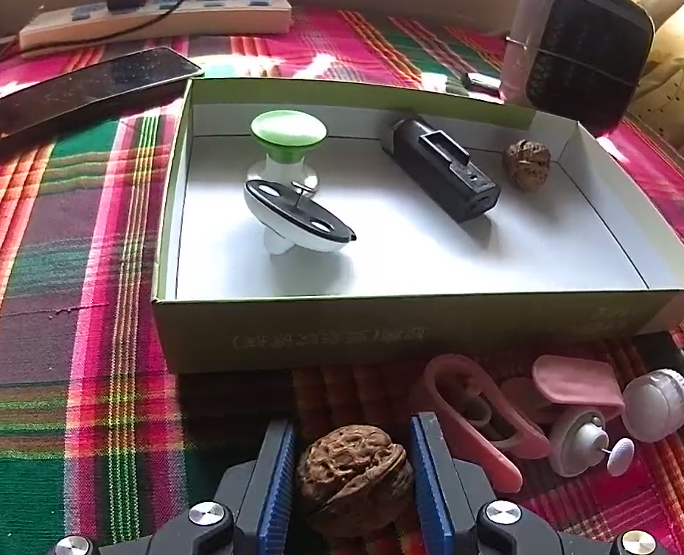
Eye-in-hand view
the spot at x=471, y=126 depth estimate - 25.5 cm
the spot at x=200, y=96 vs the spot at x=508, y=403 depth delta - 8.0 cm
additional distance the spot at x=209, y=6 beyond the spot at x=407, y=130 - 11.7 cm
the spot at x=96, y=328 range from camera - 14.4 cm
